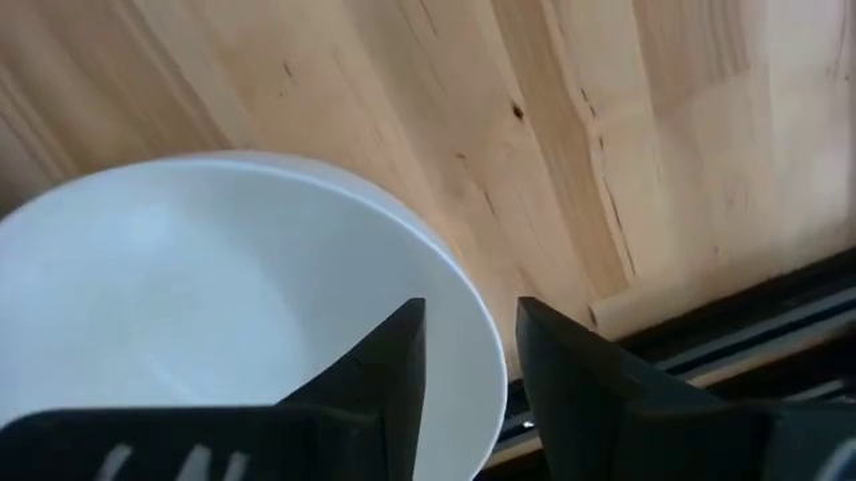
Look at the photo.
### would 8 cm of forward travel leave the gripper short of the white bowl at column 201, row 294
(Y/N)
N.

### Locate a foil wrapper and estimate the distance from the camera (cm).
No foil wrapper in this image.

